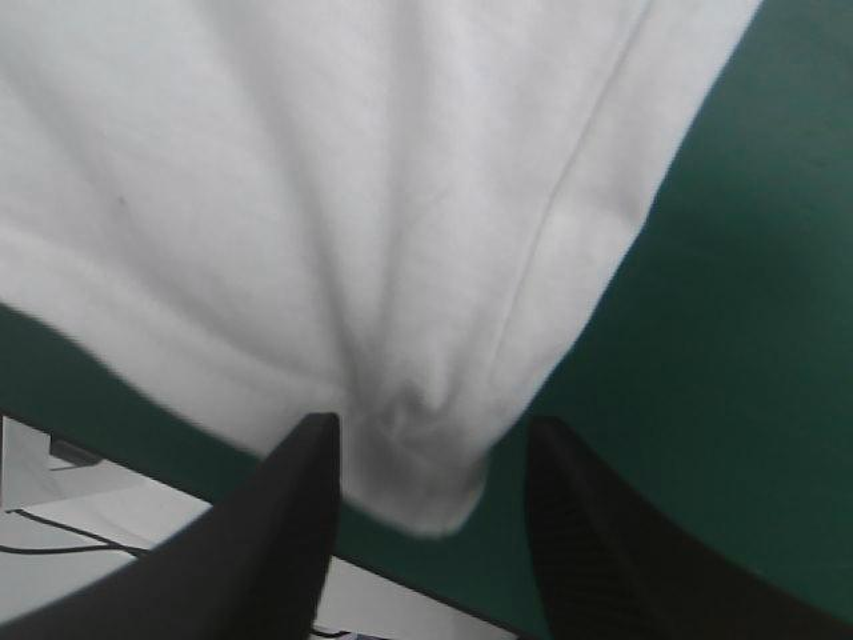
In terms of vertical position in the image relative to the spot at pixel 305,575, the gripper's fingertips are further up.
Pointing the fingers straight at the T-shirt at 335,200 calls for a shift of 1 inch to the left and 2 inches up.
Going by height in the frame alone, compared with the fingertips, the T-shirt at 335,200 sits higher.
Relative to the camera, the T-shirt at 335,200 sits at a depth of 5 inches.
